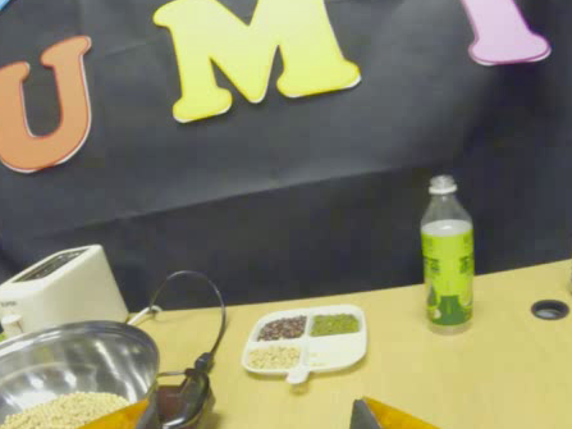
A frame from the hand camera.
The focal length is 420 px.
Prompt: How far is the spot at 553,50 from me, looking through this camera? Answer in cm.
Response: 63 cm

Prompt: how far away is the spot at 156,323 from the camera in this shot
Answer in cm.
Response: 64 cm

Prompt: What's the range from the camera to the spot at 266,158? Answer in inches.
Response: 30 in

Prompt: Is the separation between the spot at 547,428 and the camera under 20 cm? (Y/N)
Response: N

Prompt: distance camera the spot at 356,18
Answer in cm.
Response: 70 cm

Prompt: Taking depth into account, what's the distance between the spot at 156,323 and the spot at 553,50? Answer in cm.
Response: 96 cm

